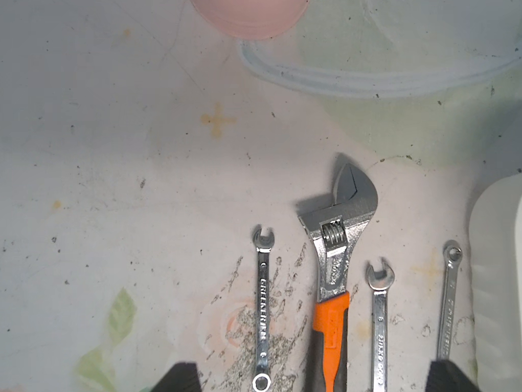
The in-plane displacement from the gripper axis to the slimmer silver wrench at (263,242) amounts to 1.3 inches left and 2.4 inches down.
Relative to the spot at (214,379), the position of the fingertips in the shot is higher.
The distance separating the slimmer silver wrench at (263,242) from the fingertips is 5.8 inches.
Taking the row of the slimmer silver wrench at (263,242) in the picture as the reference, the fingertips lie below it.
